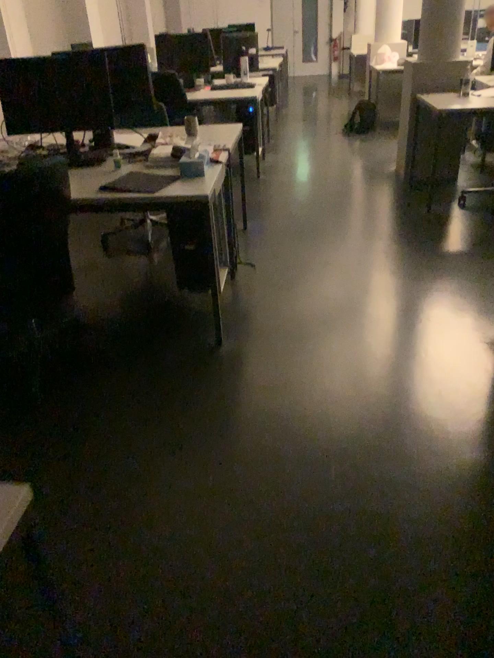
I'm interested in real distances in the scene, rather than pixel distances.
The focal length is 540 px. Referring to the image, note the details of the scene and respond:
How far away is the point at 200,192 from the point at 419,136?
2.90 metres

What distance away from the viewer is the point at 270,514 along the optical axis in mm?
1699

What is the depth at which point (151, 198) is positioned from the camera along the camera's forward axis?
2.35 meters

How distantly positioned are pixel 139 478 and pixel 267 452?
457mm

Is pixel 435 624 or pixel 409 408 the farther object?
pixel 409 408

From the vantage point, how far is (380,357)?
2.43 m

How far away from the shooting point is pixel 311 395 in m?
2.22

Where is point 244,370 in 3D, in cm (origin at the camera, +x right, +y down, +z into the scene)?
(-1, 21, 241)

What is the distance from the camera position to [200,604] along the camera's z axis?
145 centimetres

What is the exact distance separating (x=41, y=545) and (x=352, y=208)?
3.46 m

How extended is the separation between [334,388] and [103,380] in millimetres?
1013

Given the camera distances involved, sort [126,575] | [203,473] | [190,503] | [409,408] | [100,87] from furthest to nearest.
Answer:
[100,87] > [409,408] > [203,473] > [190,503] > [126,575]

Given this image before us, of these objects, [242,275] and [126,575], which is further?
[242,275]

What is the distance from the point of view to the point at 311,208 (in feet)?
14.4

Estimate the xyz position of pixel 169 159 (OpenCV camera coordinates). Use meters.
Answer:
(-0.39, -0.83, 2.77)

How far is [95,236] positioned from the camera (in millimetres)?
4074

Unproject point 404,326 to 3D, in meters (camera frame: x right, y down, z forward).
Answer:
(0.77, 0.02, 2.65)

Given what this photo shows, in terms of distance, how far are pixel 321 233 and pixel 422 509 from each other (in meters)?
2.50

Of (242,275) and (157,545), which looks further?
(242,275)

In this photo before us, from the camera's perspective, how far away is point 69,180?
2.61 meters

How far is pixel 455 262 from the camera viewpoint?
10.8ft

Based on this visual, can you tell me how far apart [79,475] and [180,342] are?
915 mm

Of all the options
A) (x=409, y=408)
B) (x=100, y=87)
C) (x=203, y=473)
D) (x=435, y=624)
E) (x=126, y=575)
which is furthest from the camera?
(x=100, y=87)
